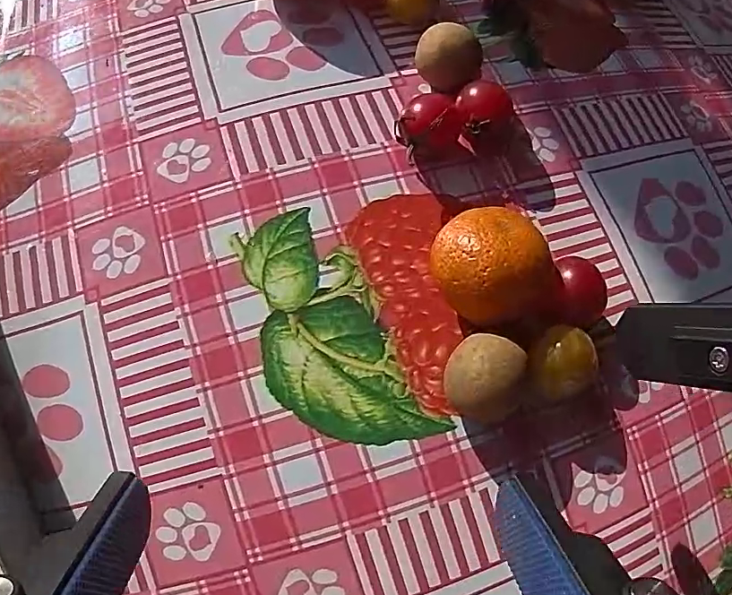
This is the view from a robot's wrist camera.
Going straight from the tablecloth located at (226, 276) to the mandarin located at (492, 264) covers 8.2 centimeters.
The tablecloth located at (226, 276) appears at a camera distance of 17.2 centimeters.
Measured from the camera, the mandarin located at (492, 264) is 14.8 centimeters away.
